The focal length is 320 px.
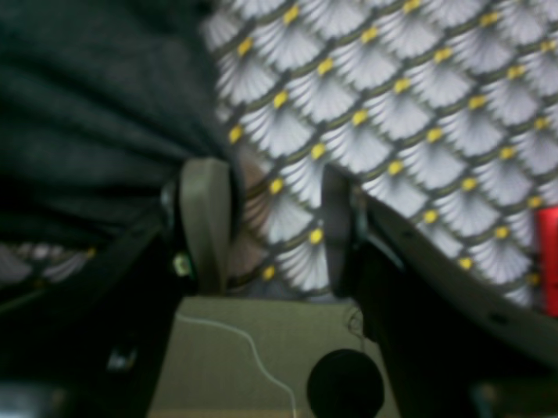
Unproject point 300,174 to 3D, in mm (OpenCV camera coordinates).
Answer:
(10, -16, 149)

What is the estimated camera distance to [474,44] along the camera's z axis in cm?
16.0

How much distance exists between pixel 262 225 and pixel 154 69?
0.078 m

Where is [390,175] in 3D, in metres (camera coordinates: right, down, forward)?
(0.054, -0.016, 0.154)

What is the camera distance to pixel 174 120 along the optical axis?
0.407ft

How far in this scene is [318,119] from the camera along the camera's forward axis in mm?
150

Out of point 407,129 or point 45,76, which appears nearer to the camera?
point 45,76

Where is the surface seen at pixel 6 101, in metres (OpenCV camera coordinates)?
(-0.101, -0.040, 0.115)

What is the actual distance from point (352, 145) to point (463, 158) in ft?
0.188

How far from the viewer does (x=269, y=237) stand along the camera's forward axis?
0.480ft

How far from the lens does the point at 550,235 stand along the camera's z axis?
16.2cm

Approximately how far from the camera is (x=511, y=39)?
0.162 metres

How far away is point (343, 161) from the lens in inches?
5.96

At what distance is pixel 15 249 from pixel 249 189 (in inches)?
3.95

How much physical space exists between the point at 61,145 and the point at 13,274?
0.200ft

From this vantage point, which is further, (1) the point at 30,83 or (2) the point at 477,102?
(2) the point at 477,102

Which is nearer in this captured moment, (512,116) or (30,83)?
(30,83)

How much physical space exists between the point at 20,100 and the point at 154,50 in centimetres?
5.3

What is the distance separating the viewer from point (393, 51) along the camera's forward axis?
0.155m

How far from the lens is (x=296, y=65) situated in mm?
149

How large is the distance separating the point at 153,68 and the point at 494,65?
163 mm
